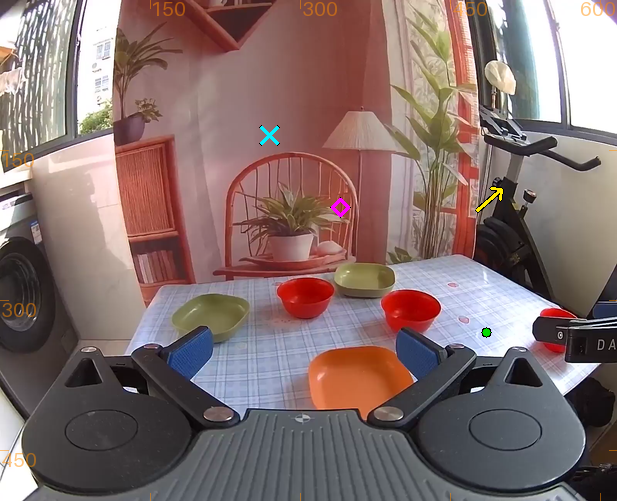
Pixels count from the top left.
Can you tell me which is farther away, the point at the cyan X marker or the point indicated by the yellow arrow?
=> The point indicated by the yellow arrow
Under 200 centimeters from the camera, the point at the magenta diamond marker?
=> Yes
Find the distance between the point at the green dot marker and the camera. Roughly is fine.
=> 49 centimeters
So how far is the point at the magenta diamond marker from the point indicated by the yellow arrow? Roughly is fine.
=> 69 centimeters
